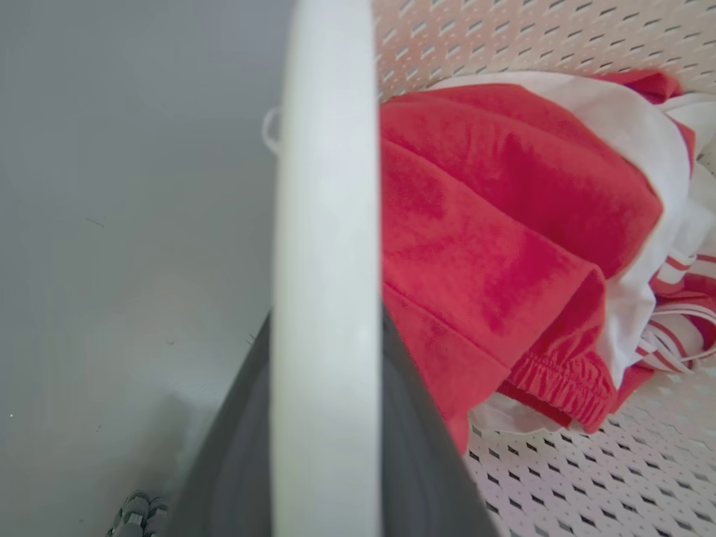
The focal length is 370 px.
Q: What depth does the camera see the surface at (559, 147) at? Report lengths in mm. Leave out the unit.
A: 138
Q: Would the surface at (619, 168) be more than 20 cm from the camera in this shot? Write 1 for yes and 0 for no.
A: 0
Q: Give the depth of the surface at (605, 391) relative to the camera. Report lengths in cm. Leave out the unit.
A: 16.9
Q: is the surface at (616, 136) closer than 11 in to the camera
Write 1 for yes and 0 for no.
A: 1
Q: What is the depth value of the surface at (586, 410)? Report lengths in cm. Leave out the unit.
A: 16.8
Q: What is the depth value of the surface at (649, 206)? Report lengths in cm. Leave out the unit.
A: 13.8
